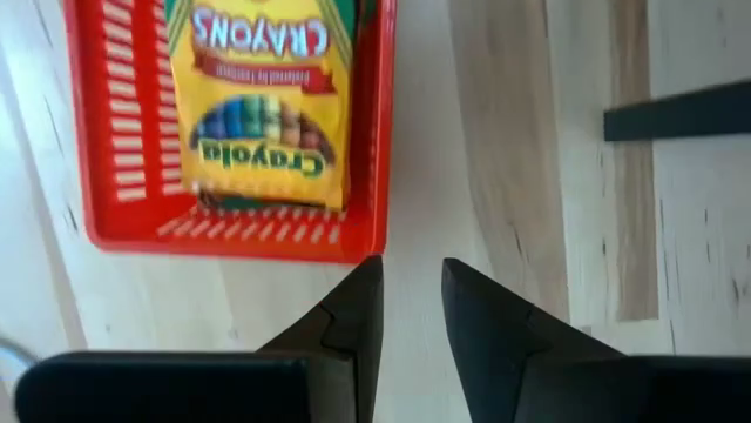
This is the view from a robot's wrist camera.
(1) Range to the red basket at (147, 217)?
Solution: ~0.159 metres
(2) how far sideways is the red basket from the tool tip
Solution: Left by 0.107 metres
